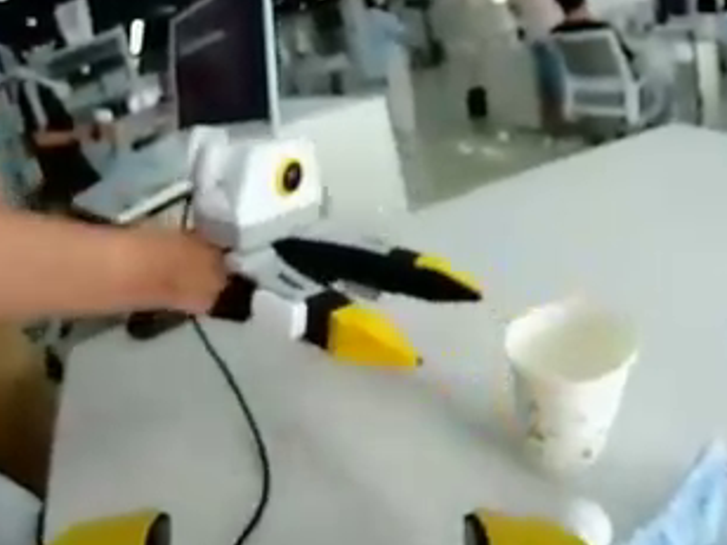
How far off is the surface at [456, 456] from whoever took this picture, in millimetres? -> Somewhere near 295 mm.
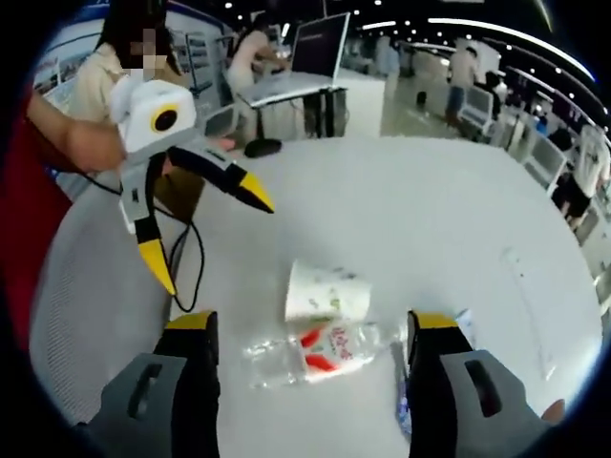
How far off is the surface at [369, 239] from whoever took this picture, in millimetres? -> Somewhere near 296 mm.
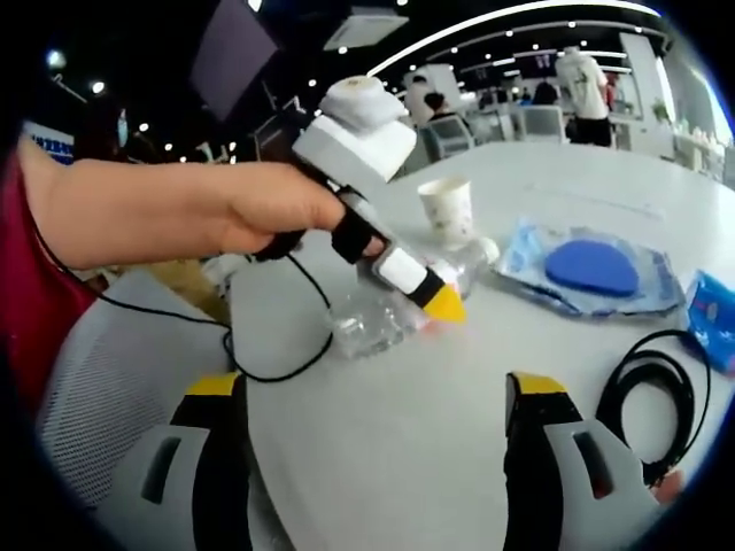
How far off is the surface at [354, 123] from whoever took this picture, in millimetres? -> Somewhere near 129 mm.
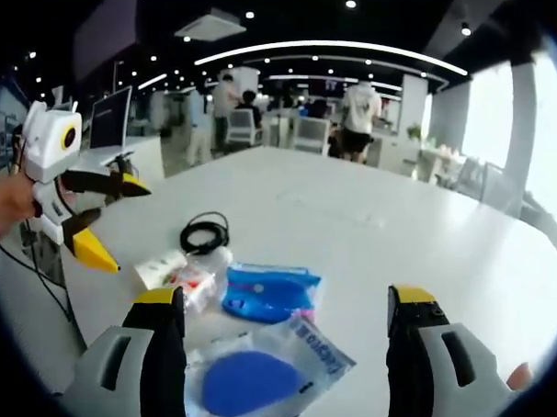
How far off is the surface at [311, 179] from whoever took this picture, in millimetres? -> Somewhere near 714 mm.
